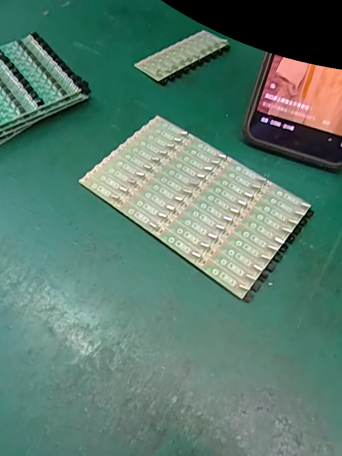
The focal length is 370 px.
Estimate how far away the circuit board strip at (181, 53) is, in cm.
31.2
